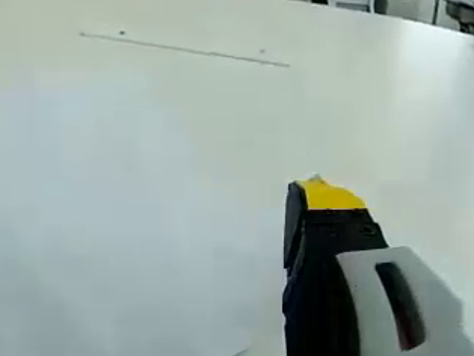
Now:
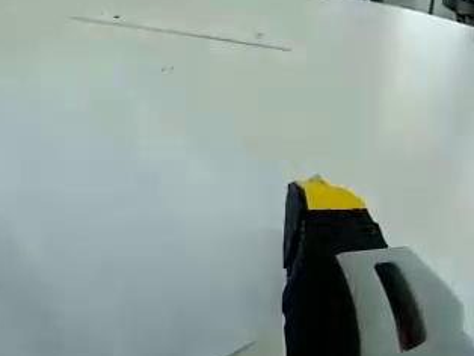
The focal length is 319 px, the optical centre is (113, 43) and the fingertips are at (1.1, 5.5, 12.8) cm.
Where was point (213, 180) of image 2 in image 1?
[213, 191]
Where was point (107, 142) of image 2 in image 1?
[110, 157]
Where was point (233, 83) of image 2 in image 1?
[234, 100]
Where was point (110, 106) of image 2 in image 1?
[114, 122]
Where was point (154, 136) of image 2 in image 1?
[156, 151]
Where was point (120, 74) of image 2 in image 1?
[123, 91]
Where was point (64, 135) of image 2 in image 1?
[67, 149]
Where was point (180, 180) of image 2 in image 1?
[180, 192]
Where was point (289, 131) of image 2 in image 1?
[288, 146]
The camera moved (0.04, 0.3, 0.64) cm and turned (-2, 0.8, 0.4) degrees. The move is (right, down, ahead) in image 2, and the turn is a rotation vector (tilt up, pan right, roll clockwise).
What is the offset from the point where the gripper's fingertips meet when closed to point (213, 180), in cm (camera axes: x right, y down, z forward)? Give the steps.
Same point in image 1: (213, 191)
Lens distortion: too large to triangulate
Depth by eye ≈ 14.9 cm
Right of the camera ≈ 5.2 cm
Down from the camera ≈ 7.1 cm
Offset = (right, down, depth) − fingertips = (5.2, 7.1, 14.9) − (1.1, 5.5, 12.8) = (4.1, 1.6, 2.1) cm
Would the fingertips close on that exact spot? no
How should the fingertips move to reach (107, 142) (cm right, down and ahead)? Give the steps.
Same point in image 1: (110, 157)
Lens distortion: small
Corrected for the turn = (110, 157) rotated by (2, -0.8, -0.4) degrees = (106, 145)
Shift in y = 145 − 142 = 3 px, too small to triangulate
Depth by eye ≈ 18.3 cm
Right of the camera ≈ -0.3 cm
Down from the camera ≈ 5.9 cm
Offset = (right, down, depth) − fingertips = (-0.3, 5.9, 18.3) − (1.1, 5.5, 12.8) = (-1.4, 0.4, 5.5) cm
Would the fingertips close on that exact spot? no
